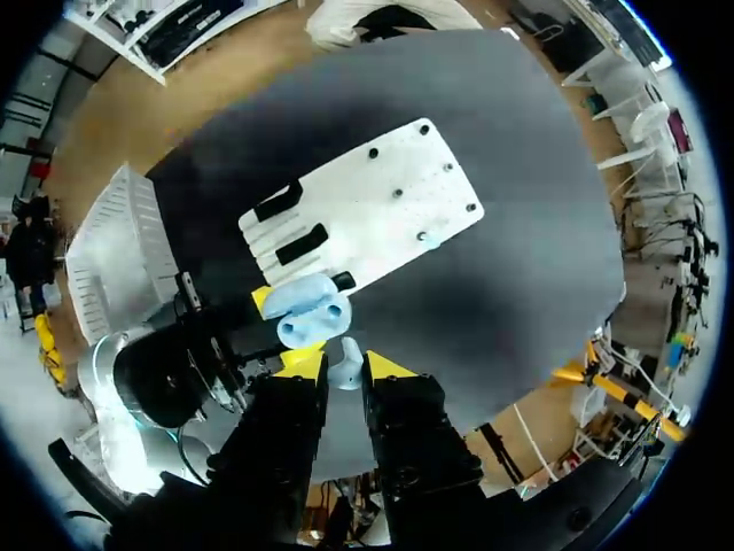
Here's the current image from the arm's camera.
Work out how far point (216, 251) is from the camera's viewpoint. 0.308 meters
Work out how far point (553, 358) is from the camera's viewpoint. 0.310 meters
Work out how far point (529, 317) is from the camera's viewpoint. 0.305 meters
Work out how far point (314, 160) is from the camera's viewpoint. 0.296 meters
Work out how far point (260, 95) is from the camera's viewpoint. 0.289 meters
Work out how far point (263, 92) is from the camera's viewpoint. 0.288 meters
